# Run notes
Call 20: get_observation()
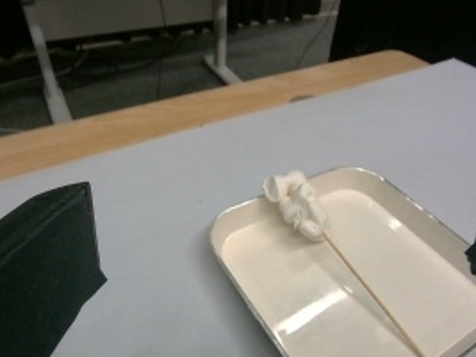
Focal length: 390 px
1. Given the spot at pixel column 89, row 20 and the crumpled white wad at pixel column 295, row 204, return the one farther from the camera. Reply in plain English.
It would be the spot at pixel column 89, row 20.
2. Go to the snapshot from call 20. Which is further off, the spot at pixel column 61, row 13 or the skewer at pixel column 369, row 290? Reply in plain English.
The spot at pixel column 61, row 13.
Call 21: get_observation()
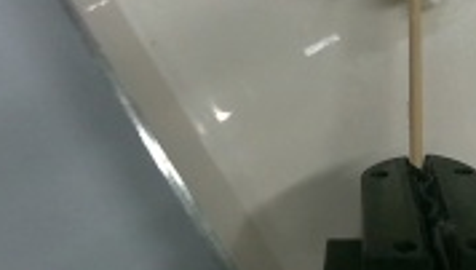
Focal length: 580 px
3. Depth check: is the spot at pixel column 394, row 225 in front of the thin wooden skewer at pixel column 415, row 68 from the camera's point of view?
Yes.
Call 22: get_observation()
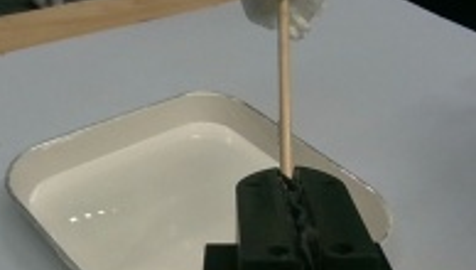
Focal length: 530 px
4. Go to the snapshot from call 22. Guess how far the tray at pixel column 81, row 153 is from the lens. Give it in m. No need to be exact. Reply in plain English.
0.29 metres, roughly.
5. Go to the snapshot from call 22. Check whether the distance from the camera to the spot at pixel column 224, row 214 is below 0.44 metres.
Yes.
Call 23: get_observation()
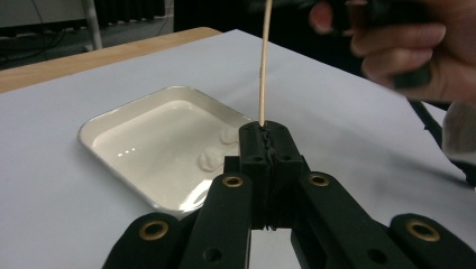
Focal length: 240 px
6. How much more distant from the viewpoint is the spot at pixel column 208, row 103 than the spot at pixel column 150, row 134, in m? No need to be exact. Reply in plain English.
By about 0.04 metres.
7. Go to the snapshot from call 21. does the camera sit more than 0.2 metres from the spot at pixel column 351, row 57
No.
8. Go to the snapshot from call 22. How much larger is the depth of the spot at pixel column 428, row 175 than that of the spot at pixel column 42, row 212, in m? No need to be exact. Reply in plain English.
Around 0.07 metres deeper.
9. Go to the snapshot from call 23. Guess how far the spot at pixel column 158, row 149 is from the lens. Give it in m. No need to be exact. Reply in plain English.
It's about 0.25 metres away.
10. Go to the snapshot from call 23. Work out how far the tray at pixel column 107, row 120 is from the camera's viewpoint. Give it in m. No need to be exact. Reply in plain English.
Depth: 0.26 metres.
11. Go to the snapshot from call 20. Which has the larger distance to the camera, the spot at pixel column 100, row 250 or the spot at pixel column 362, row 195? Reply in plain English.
The spot at pixel column 362, row 195.
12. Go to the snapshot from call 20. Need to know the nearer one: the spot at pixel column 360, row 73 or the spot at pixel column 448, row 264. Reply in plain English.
The spot at pixel column 448, row 264 is closer.
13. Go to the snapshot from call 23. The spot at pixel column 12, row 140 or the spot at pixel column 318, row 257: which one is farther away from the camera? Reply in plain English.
Farther: the spot at pixel column 12, row 140
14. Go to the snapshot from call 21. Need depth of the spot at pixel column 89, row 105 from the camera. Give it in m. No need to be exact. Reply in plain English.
About 0.13 metres from the camera.
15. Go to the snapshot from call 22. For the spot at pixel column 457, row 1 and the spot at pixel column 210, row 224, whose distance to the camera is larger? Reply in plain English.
The spot at pixel column 457, row 1 is further away.
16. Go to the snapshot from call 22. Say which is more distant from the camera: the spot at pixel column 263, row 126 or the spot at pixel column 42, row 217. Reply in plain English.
The farther one is the spot at pixel column 263, row 126.
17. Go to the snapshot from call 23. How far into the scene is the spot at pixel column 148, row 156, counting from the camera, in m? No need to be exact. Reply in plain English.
I'd say 0.24 metres.
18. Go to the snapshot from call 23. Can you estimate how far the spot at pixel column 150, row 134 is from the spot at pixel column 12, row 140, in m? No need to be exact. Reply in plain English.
It's about 0.12 metres.
